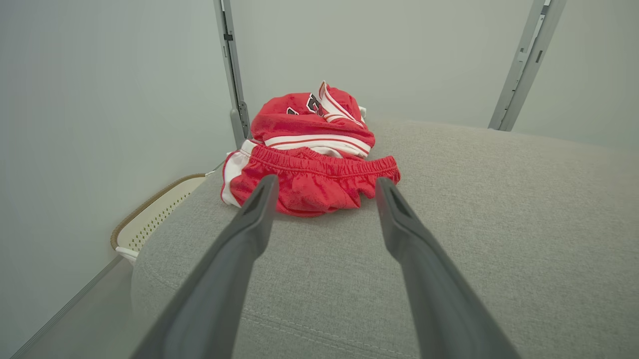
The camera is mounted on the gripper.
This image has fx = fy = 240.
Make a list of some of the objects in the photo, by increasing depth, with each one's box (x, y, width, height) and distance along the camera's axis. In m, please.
- red shorts: [221, 140, 179, 77], 0.262 m
- white laundry basket: [110, 174, 96, 91], 0.569 m

